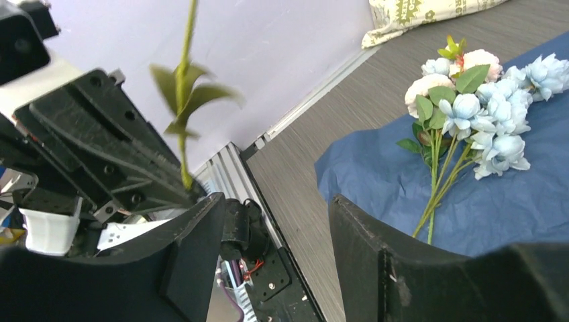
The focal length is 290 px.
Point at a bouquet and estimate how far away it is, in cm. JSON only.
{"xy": [469, 100], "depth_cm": 40.1}
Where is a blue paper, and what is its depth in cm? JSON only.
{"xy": [506, 209], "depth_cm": 38.6}
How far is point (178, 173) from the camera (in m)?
0.188
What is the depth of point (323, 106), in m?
0.662
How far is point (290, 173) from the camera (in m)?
0.622
